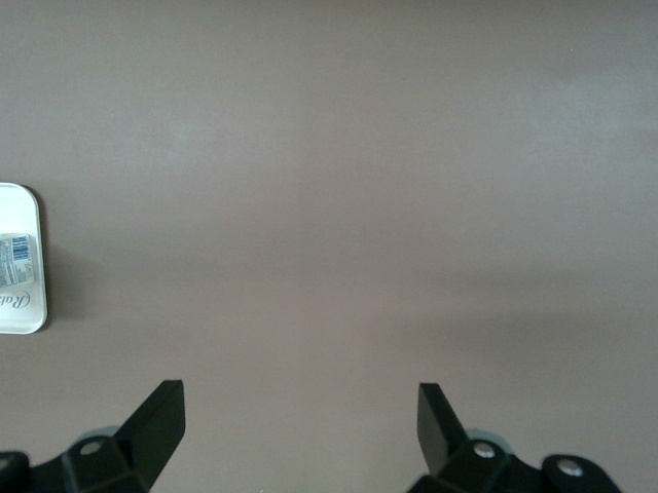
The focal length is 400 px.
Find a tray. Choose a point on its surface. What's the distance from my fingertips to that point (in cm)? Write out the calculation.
Where the fingertips would meet: at (305, 392), depth ~ 16.4 cm
Tray: at (20, 308), depth ~ 58.2 cm
Ahead = object depth - fingertip depth = 58.2 - 16.4 = 41.8 cm
Right of the fingertips ~ -44.9 cm
Down from the fingertips ~ 3.0 cm
Total distance = sqrt(ahead**2 + right**2 + down**2) = sqrt(41.8**2 + (-44.9)**2 + 3.0**2) = 61.4 cm
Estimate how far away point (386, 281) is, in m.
0.571
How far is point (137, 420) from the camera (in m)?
0.120
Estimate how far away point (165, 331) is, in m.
0.592
